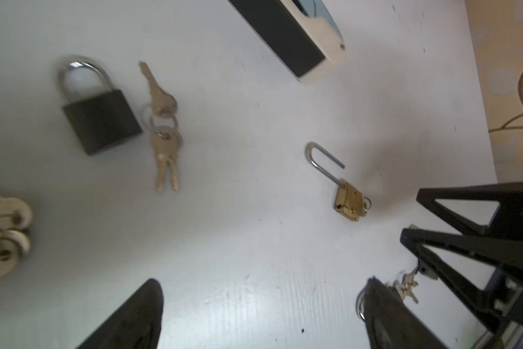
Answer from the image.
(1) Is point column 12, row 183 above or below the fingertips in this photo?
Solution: In the photo, point column 12, row 183 is above the fingertips.
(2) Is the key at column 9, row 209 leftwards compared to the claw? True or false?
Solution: True
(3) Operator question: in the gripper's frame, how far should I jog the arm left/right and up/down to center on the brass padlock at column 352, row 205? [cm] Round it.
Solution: To line the gripper up with the brass padlock at column 352, row 205 in its own frame, it should move 9 cm to the right and 6 cm down.
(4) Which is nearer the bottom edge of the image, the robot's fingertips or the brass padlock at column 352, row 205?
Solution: The robot's fingertips are closer to the bottom edge than the brass padlock at column 352, row 205.
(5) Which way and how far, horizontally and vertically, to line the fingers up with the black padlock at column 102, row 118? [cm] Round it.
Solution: The gripper is lined up with the black padlock at column 102, row 118 once it moves 9 cm to the left and 4 cm up.
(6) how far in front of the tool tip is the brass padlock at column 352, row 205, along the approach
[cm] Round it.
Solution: Along where the gripper points, the separation between its tips and the brass padlock at column 352, row 205 is 13 cm.
